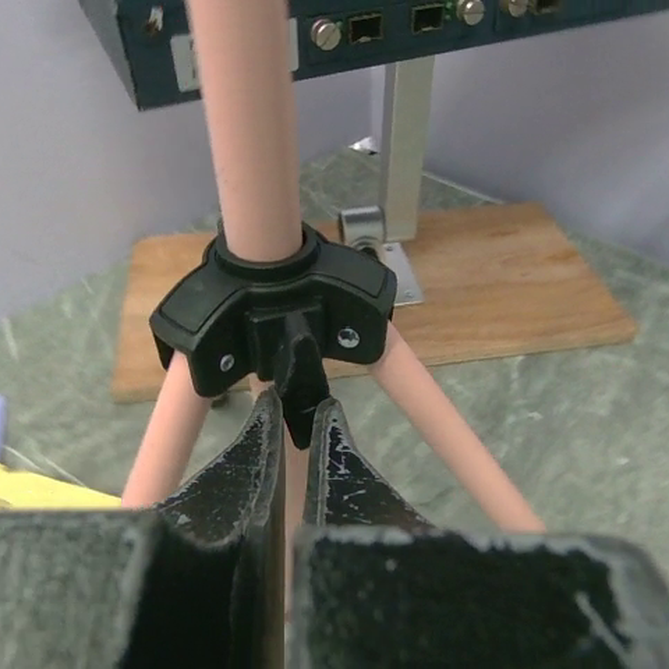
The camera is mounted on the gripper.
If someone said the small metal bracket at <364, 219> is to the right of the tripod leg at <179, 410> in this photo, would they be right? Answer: yes
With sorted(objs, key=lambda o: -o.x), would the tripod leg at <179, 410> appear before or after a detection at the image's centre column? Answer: after
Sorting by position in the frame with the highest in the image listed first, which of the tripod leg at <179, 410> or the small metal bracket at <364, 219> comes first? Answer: the small metal bracket
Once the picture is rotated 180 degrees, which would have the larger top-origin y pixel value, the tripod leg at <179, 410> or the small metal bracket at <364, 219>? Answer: the small metal bracket
